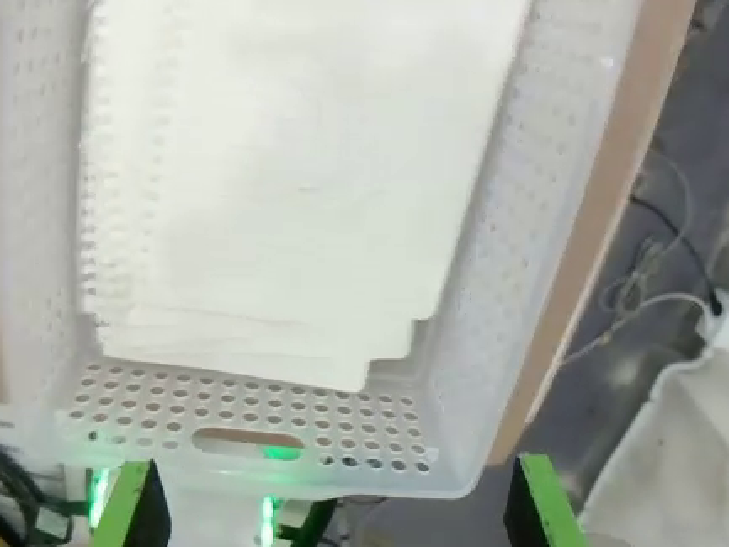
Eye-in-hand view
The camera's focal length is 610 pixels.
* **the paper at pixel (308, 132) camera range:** 26.9 centimetres
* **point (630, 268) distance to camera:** 135.2 centimetres
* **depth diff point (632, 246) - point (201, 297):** 102.9 centimetres
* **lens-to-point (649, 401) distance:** 149.5 centimetres
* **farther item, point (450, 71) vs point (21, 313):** Point (450, 71)
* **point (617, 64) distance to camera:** 19.4 centimetres
